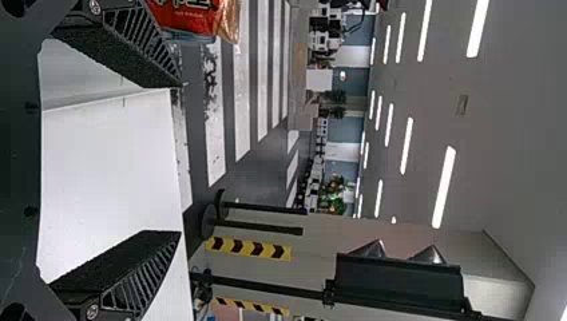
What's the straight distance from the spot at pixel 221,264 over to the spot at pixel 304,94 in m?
Around 5.80 m, point to point.

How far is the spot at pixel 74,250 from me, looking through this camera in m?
Somewhere near 0.41 m.

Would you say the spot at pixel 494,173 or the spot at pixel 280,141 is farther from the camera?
The spot at pixel 280,141 is further.

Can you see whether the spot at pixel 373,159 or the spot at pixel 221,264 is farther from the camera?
That would be the spot at pixel 373,159.

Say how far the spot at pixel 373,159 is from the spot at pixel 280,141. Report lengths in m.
About 5.79 m, straight-line.

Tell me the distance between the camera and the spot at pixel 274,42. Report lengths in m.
Roughly 4.74 m from the viewpoint.

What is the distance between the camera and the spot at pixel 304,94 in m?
Roughly 7.71 m from the viewpoint.

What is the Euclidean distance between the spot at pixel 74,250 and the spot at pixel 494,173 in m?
It's about 3.43 m.

